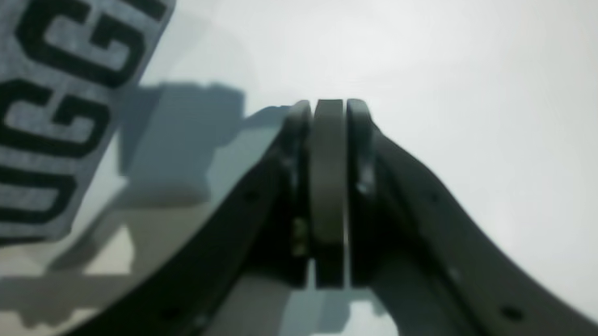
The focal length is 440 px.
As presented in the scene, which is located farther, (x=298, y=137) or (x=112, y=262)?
(x=112, y=262)

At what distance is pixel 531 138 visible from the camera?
0.150 meters

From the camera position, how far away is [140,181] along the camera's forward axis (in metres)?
0.154

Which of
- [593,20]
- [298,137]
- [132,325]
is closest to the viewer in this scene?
[132,325]

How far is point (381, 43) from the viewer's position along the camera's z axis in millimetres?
141

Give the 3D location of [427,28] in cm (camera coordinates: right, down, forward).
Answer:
(4.2, -4.6, 14.0)

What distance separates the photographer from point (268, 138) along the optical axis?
0.150 meters

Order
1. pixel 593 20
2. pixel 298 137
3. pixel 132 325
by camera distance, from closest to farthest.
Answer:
1. pixel 132 325
2. pixel 298 137
3. pixel 593 20

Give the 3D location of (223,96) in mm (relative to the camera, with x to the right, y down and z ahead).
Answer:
(-23, -23, 147)

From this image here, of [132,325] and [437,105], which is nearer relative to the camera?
[132,325]

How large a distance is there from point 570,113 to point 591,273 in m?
0.069

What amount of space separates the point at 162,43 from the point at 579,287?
18.0 cm

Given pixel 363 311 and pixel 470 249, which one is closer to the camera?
pixel 470 249

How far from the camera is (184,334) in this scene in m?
0.056

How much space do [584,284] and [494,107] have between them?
8.7 cm

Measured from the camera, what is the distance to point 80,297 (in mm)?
167

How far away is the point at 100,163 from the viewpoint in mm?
153

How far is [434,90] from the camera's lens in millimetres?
146

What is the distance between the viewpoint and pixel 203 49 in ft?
0.469

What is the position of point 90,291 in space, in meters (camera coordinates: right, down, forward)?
(-0.070, 0.042, 0.166)

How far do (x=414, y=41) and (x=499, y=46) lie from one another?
0.098 feet

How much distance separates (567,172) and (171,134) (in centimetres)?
14.1

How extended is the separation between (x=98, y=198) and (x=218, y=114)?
0.048 meters
